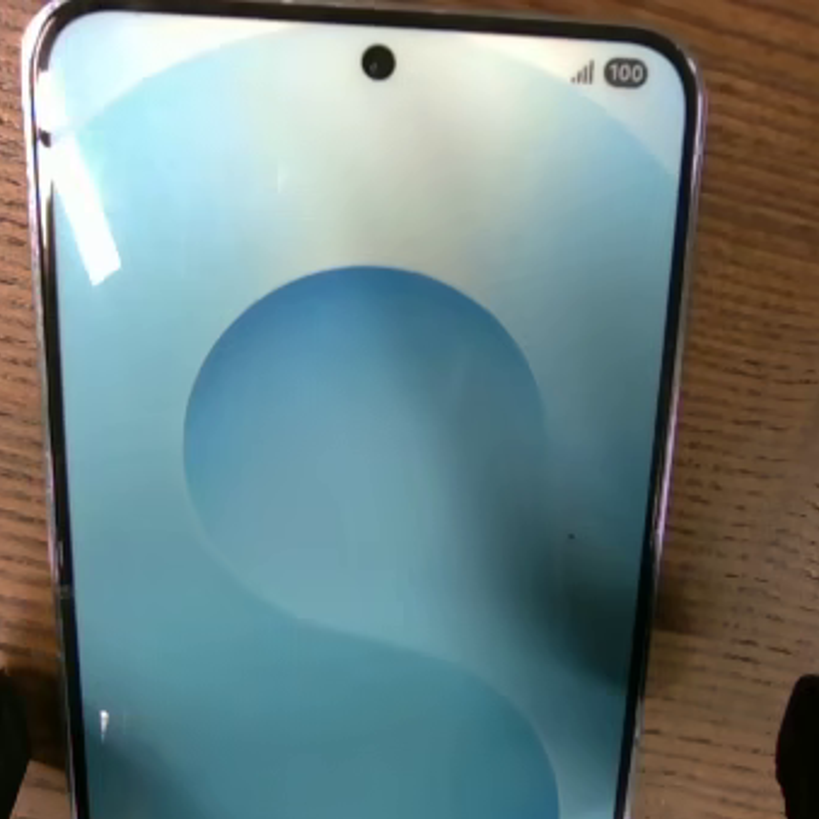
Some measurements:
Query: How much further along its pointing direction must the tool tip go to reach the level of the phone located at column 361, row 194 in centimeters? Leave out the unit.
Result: 1.8
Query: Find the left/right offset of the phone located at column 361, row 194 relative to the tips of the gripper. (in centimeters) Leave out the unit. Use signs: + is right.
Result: -0.5
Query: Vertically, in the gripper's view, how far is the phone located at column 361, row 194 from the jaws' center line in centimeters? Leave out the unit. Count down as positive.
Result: -5.8
